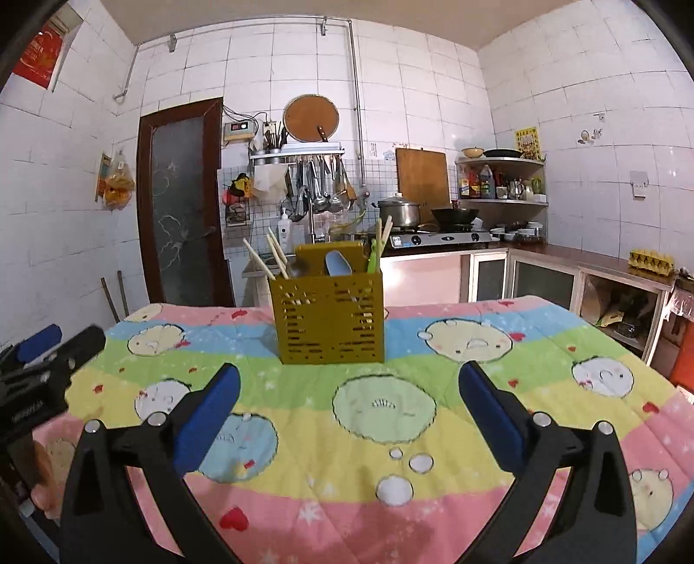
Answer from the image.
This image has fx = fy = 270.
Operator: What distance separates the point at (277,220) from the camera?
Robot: approximately 164 cm
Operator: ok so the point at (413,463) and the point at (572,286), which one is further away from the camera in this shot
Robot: the point at (572,286)
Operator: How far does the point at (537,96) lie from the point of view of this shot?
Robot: approximately 131 cm
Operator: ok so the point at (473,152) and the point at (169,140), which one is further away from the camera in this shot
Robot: the point at (473,152)
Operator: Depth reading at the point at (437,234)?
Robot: approximately 141 cm
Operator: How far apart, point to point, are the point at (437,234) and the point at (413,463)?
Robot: approximately 136 cm
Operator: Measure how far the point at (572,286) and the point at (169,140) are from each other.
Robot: approximately 260 cm
